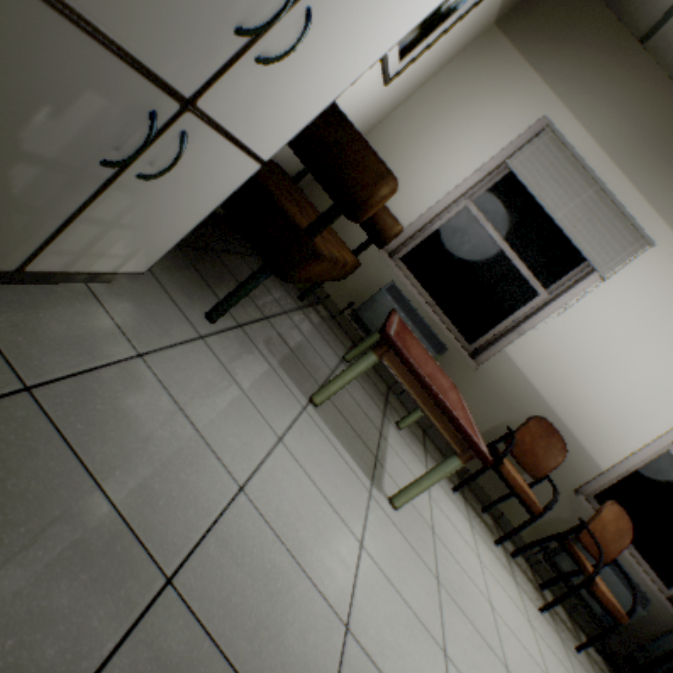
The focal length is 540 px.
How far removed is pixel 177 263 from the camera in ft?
7.89

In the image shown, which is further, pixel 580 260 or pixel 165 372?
pixel 580 260

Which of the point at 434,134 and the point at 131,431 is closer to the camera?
the point at 131,431

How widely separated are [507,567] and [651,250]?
9.14 feet

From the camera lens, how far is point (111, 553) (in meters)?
1.02

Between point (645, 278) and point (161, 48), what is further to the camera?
point (645, 278)

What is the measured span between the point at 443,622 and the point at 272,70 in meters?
2.16

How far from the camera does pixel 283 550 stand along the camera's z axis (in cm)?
158

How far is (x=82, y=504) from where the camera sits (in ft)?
3.40

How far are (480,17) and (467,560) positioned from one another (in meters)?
3.89

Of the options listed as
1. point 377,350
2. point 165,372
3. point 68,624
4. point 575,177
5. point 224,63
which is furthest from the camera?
point 575,177

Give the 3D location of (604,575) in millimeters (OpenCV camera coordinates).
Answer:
(2244, 2022, 4877)

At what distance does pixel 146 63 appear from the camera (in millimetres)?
863

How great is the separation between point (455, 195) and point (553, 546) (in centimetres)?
321

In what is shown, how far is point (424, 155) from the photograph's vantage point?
4795mm

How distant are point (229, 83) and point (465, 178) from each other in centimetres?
397

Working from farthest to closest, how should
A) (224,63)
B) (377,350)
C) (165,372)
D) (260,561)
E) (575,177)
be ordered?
(575,177) → (377,350) → (165,372) → (260,561) → (224,63)

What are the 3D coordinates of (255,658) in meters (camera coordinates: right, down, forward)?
(-0.18, 0.70, 1.18)

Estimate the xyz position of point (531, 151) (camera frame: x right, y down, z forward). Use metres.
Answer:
(1.61, -1.55, 4.65)

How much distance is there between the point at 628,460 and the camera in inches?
191

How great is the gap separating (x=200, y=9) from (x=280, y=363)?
78.9 inches

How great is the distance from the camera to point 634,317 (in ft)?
15.5

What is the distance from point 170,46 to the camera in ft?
2.85
